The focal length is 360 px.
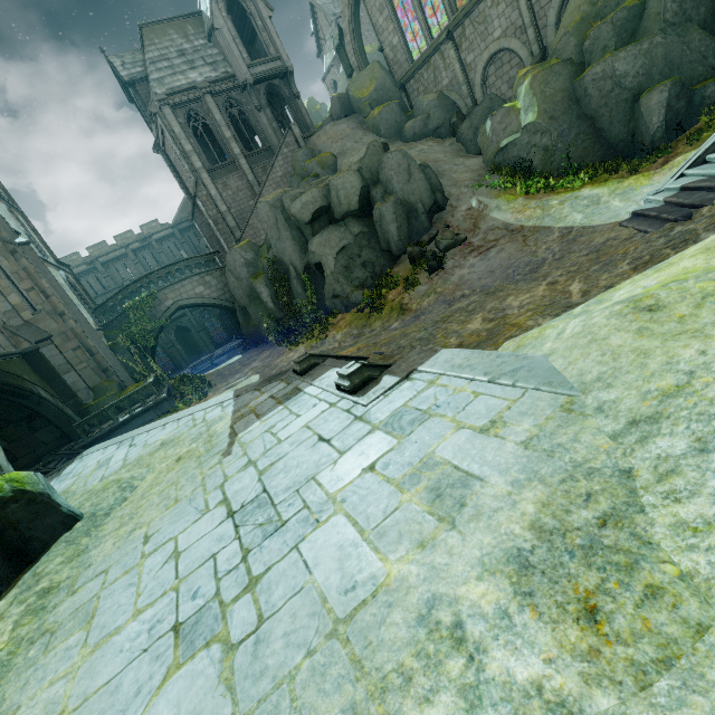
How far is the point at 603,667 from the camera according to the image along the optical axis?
180cm

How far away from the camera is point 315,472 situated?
475 cm

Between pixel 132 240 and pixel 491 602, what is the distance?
49.9 metres

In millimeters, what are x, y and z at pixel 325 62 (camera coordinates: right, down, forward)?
(-5241, -48638, 58844)

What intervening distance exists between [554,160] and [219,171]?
2418cm

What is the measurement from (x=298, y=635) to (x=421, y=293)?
47.0ft

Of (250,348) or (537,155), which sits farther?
(250,348)

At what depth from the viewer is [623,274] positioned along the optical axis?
7793mm

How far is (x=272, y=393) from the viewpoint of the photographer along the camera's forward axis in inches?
356

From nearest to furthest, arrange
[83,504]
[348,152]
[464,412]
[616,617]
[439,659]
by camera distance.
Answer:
1. [616,617]
2. [439,659]
3. [464,412]
4. [83,504]
5. [348,152]

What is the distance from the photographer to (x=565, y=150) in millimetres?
16078

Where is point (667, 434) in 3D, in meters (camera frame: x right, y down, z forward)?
(2.31, 0.57, 2.67)

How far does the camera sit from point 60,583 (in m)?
5.34

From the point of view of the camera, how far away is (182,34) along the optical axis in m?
28.2

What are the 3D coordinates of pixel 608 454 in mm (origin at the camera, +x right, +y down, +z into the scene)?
(2035, 784, 2900)

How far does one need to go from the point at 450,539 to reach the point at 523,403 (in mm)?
1810

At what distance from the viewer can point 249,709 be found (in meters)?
2.44

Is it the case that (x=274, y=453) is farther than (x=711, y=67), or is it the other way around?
(x=711, y=67)

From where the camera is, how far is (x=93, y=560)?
5539mm

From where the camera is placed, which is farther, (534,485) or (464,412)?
(464,412)

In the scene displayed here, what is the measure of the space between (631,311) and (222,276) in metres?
26.3

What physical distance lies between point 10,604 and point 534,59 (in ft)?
91.9

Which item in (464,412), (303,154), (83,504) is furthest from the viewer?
(303,154)
